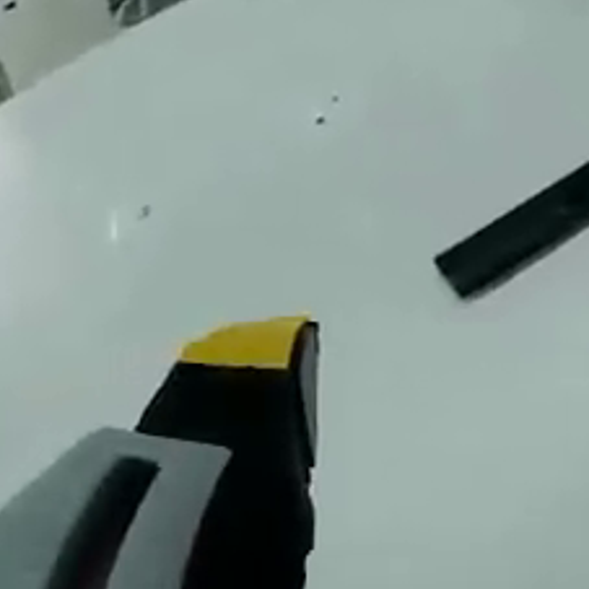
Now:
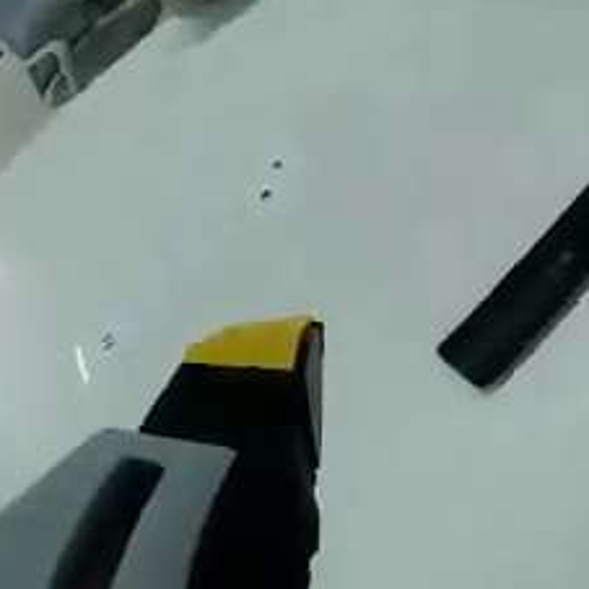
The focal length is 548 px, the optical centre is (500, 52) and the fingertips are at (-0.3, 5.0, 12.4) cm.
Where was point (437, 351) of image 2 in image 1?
[433, 261]
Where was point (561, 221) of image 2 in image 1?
[560, 184]
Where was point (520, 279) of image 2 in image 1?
[516, 219]
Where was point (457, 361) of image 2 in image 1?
[449, 273]
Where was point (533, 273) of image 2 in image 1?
[528, 216]
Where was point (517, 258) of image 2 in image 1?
[519, 203]
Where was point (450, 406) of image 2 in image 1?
[433, 311]
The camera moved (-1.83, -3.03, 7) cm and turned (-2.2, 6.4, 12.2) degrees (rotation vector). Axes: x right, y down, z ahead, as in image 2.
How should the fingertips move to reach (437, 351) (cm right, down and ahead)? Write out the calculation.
Same point in image 1: (433, 261)
Lens distortion: too large to triangulate
Depth by eye ≈ 27.2 cm
Right of the camera ≈ -3.5 cm
Down from the camera ≈ 16.6 cm
From the fingertips = (right, down, depth) - fingertips = (-3.5, 16.6, 27.2) - (-0.3, 5.0, 12.4) = (-3.2, 11.6, 14.8) cm
Between the fingers? no
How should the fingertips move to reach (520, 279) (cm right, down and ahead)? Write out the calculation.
Same point in image 1: (516, 219)
Lens distortion: too large to triangulate
Depth by eye ≈ 29.6 cm
Right of the camera ≈ 1.2 cm
Down from the camera ≈ 13.0 cm
From the fingertips = (right, down, depth) - fingertips = (1.2, 13.0, 29.6) - (-0.3, 5.0, 12.4) = (1.5, 8.0, 17.2) cm
Between the fingers? no
